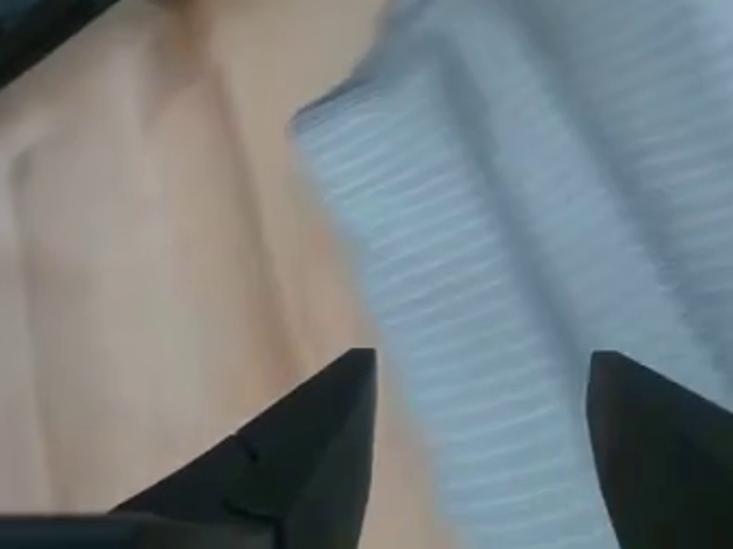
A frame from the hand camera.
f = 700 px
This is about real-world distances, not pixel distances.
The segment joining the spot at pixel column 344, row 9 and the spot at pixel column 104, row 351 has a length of 0.179 metres.
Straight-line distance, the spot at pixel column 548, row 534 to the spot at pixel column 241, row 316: 0.142 metres.
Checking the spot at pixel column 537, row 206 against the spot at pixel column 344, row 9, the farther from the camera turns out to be the spot at pixel column 344, row 9.
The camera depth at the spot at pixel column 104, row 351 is 0.320 metres.
